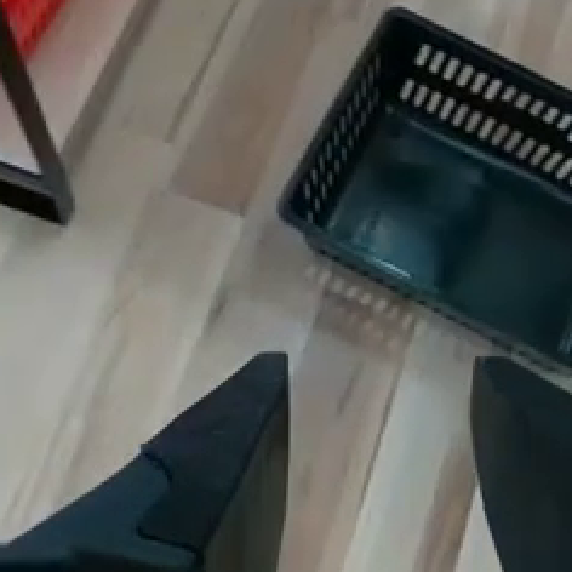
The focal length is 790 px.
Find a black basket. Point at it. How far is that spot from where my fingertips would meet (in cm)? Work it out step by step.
Where the fingertips would meet: pixel (396, 394), depth ≈ 11.0 cm
Black basket: pixel (502, 199), depth ≈ 38.2 cm
Forward = object depth − fingertip depth = 38.2 − 11.0 = 27.2 cm
Right of the fingertips ≈ 7.7 cm
Down from the fingertips ≈ -4.7 cm
Straight-line distance = √(forward² + right² + down²) = √(27.2² + 7.7² + (-4.7)²) = 28.7 cm
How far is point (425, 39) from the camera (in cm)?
34.8
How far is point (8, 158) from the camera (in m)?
0.31
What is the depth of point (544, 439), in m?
0.08
